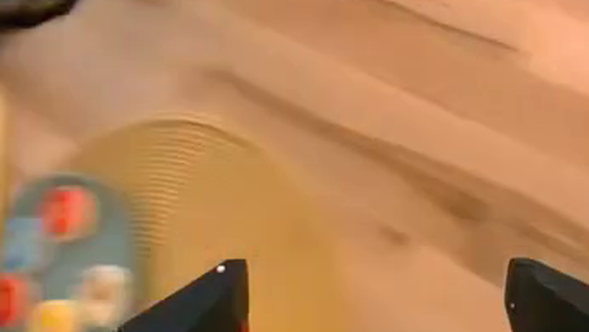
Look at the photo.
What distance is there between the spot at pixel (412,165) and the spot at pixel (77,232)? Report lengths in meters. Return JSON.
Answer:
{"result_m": 0.289}
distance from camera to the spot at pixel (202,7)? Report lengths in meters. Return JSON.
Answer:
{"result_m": 0.506}
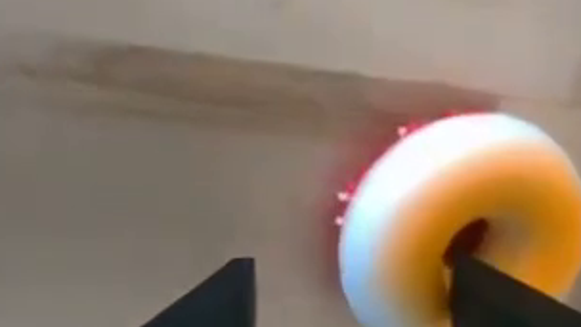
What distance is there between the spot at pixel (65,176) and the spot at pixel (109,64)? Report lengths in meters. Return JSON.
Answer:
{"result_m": 0.020}
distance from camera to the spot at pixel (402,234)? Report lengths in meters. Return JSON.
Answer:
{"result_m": 0.109}
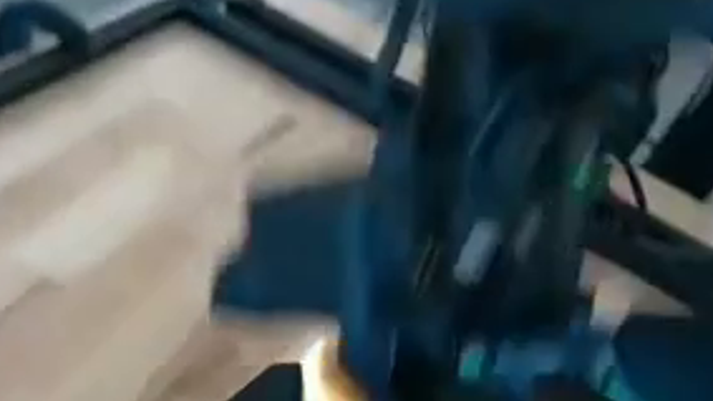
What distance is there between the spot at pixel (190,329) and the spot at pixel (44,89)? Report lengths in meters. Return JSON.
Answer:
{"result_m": 0.247}
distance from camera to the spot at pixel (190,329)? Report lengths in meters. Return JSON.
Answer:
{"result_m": 0.488}
